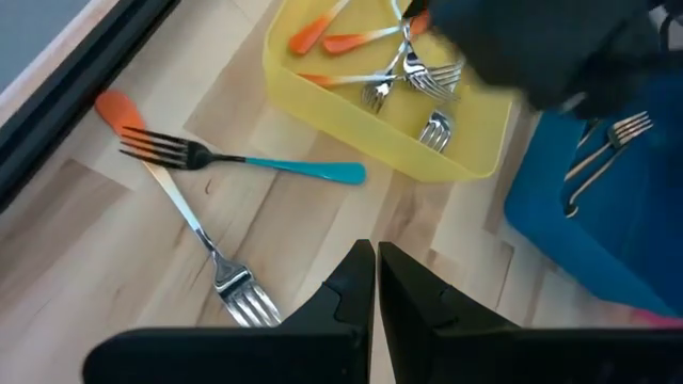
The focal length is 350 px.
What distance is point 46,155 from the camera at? 212 mm
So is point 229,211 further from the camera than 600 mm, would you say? no
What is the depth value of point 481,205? 328 mm
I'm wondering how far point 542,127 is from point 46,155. 422 mm
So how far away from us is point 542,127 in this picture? 360 mm
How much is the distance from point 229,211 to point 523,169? 281 mm
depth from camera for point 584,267 317 mm
